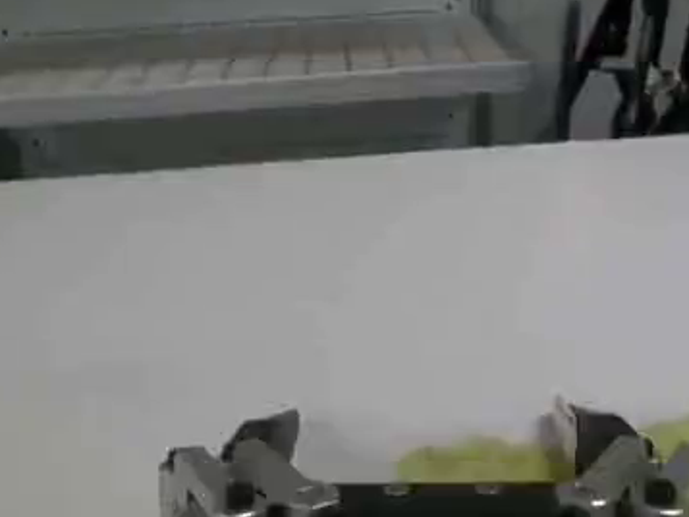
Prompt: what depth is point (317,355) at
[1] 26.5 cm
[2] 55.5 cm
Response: 1

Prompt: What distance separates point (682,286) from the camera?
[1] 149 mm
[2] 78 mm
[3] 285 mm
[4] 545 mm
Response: 3

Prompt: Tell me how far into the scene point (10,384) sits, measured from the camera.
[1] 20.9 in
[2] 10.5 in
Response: 2

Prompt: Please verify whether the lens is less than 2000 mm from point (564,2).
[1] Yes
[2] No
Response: 1

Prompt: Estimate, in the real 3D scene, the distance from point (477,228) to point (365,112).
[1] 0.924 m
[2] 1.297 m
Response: 1

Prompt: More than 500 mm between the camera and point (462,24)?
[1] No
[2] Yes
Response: 2

